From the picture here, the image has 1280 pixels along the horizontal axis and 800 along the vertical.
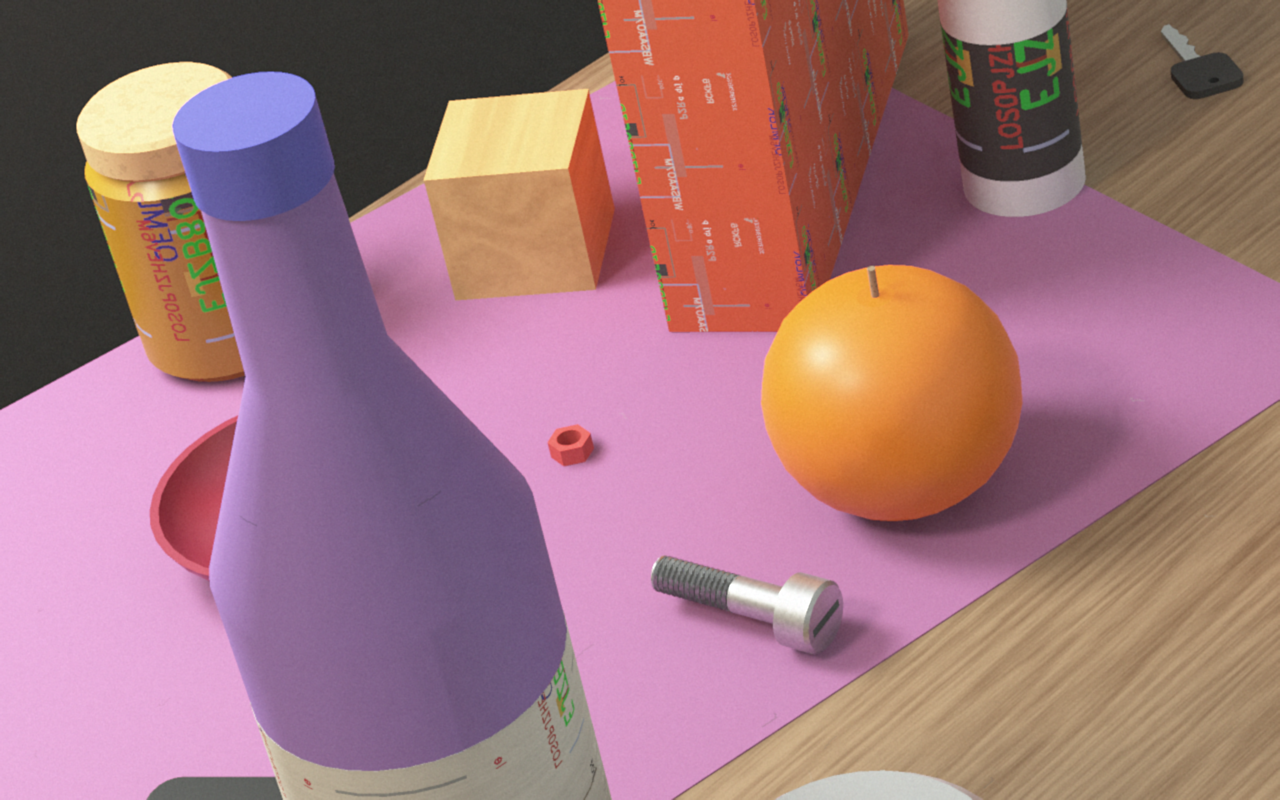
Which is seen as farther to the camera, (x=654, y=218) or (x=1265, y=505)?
(x=654, y=218)

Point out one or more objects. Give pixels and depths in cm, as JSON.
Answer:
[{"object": "key", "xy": [1201, 69], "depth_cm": 112.6}, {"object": "cube", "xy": [520, 195], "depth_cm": 106.5}]

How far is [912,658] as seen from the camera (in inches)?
35.48

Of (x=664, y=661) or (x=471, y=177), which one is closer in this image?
(x=664, y=661)

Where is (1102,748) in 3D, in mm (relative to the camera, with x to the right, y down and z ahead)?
(131, 99, 857)

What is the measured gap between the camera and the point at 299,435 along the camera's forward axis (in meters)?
0.648

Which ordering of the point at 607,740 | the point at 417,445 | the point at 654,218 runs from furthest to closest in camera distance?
1. the point at 654,218
2. the point at 607,740
3. the point at 417,445

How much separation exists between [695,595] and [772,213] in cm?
15.5

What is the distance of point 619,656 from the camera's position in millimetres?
925

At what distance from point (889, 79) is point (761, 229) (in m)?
0.160

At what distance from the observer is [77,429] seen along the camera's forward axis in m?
1.074

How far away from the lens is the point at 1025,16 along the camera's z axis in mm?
1027

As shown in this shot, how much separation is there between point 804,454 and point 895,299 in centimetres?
5.5

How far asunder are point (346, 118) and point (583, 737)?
93.1 centimetres

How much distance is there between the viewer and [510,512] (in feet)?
2.213

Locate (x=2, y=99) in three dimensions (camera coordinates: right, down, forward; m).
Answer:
(-0.306, -0.144, 1.453)

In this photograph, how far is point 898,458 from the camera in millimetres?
908

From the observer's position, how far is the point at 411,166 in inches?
64.92
